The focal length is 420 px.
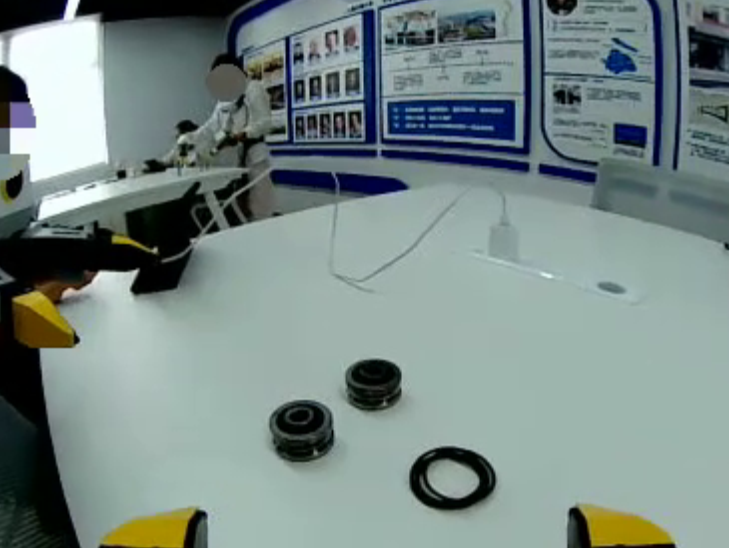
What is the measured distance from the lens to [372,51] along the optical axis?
9.162ft

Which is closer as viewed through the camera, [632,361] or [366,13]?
[632,361]

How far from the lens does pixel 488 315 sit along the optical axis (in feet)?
1.42

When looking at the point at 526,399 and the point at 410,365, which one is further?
the point at 410,365

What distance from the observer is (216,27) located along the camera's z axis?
4.05 m

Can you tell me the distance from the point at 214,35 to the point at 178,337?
15.878 ft

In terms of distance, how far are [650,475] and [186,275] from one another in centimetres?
61.6

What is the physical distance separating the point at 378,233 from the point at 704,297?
55.2 centimetres

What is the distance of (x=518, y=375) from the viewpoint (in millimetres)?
324

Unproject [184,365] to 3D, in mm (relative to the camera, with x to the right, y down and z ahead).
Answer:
(-166, 80, 357)

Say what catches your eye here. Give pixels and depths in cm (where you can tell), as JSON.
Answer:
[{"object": "wheels", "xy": [302, 431], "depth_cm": 24.4}, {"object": "ring", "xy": [454, 477]}]

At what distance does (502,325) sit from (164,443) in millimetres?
328

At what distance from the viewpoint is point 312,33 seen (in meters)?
3.16

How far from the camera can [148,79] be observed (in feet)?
12.26

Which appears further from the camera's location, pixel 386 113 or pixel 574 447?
pixel 386 113

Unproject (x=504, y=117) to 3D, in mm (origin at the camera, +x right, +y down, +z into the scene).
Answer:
(802, -936, 2270)

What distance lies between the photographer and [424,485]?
21.8cm

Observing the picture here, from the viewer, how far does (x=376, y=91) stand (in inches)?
113.70
